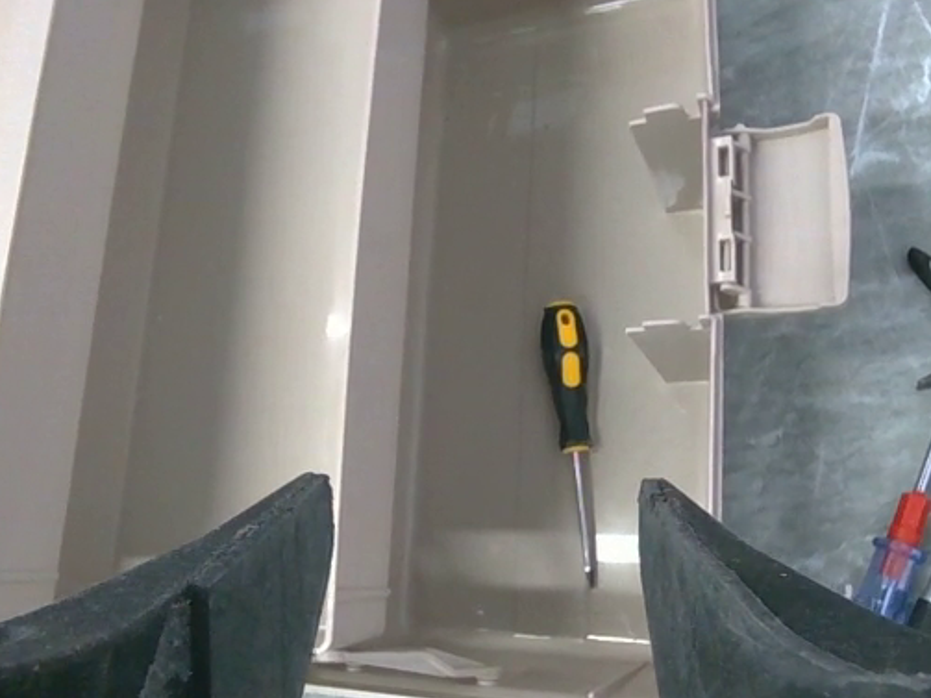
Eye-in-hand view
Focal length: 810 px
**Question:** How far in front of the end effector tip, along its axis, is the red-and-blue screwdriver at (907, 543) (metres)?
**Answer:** Approximately 0.103 m.

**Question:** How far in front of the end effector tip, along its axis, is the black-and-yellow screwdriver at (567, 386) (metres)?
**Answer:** Approximately 0.206 m.

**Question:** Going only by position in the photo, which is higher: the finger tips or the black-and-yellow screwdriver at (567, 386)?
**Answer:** The black-and-yellow screwdriver at (567, 386).

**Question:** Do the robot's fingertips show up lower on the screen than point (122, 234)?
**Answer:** Yes.

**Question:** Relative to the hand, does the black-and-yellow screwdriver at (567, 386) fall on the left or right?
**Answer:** Right.

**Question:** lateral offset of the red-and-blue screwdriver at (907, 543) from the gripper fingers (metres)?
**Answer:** Right: 0.188 m.

